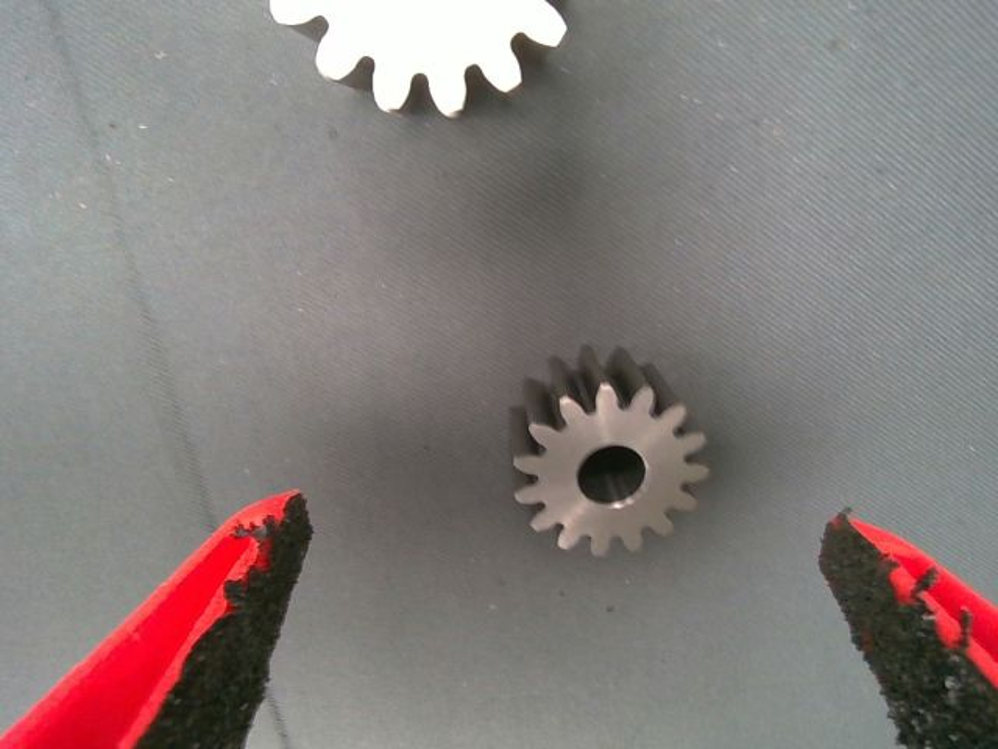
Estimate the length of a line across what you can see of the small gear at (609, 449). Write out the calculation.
Physical size ≈ 3.9 cm
Edges: (515, 454), (701, 445)
Apparent size = √((701 − 515)² + (454 − 445)²) = 186 px
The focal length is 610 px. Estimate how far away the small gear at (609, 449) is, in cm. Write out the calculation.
Distance from the camera = focal length × physical size ÷ apparent size = 610 × 3.9 ÷ 186 = 12.8 cm
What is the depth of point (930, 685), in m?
0.07
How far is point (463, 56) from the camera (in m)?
0.09
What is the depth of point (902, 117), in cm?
13.0
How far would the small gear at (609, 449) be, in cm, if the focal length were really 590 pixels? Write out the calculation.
Distance from the camera = focal length × physical size ÷ apparent size = 590 × 3.9 ÷ 186 = 12.4 cm
